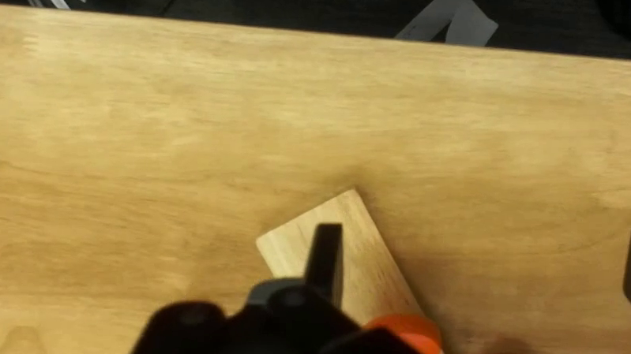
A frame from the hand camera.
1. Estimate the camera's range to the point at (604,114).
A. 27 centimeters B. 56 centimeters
A.
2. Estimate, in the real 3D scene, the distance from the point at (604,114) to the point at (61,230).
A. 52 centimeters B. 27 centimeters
B.
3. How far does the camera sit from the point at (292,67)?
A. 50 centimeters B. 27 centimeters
B.
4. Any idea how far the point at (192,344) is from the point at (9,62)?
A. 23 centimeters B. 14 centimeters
A.
